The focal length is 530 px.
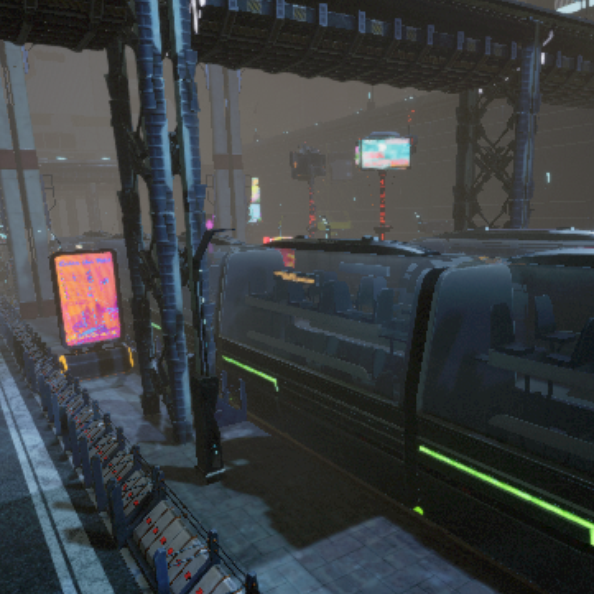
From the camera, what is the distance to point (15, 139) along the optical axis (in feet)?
102

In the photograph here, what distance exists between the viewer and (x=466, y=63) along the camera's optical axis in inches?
723

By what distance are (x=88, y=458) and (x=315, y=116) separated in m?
70.9

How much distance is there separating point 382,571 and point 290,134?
52.9 meters

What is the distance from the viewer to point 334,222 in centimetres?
4739

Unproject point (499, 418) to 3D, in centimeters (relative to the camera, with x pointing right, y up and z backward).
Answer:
(326, -201, -855)

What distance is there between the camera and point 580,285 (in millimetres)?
15754

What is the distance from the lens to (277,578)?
8413 millimetres

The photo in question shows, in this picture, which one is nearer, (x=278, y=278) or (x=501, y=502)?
(x=501, y=502)

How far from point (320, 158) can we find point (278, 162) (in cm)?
2524

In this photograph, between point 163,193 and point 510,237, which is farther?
point 510,237

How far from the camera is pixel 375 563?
8.77 metres

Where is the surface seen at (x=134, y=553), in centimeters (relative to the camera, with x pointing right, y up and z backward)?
(-290, -458, -883)

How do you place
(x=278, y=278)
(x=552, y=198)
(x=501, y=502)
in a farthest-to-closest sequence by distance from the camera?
(x=552, y=198)
(x=278, y=278)
(x=501, y=502)

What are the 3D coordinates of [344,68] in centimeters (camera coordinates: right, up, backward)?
(140, 685, -1684)

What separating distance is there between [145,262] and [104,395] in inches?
255

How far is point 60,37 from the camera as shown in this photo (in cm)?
1264

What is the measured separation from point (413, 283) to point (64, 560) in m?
14.7

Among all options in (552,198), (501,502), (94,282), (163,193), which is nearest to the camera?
(501,502)

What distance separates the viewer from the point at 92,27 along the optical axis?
12.2m

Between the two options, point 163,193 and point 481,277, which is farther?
point 163,193

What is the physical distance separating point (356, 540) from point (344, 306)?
17.1 feet

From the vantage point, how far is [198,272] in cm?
1101
